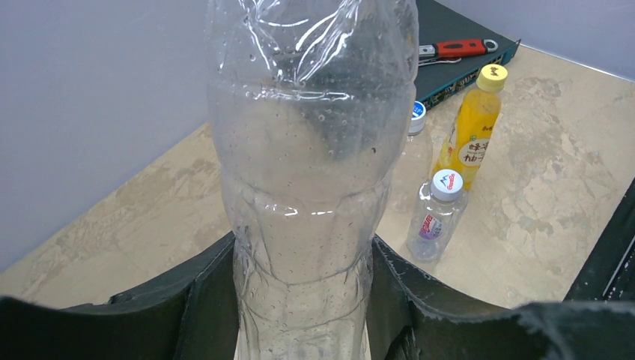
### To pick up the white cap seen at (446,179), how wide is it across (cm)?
3.1

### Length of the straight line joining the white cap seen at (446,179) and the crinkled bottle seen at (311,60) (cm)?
31.1

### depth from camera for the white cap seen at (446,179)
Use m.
0.349

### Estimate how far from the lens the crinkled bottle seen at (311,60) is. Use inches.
2.8

